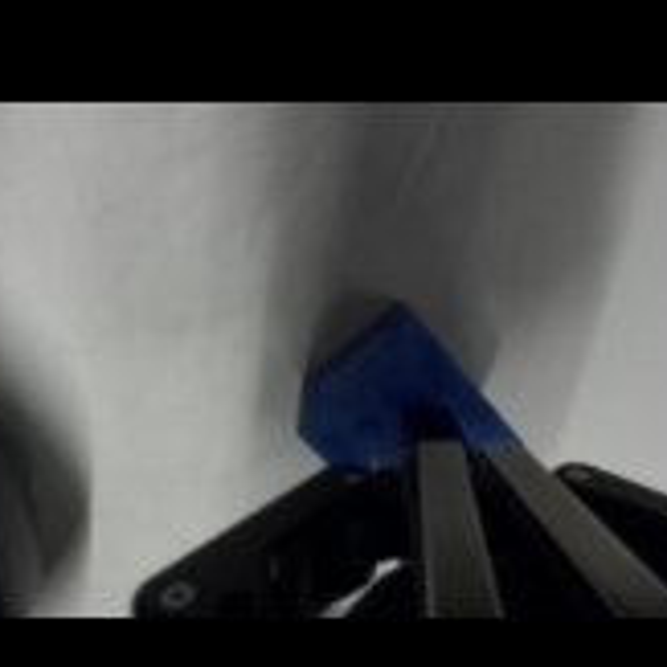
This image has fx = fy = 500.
A straight line from the cube at column 374, row 390 to point column 55, row 333 would be 14 cm long.
The range from the camera to the cube at column 374, row 390 is 16 cm.
Measured in 3D, the distance from point column 411, row 411 to point column 18, row 337 is 16 cm.
The camera is separated from point column 55, row 333 by 20 cm.
Judging by eye, point column 439, row 251 is 20 cm from the camera.
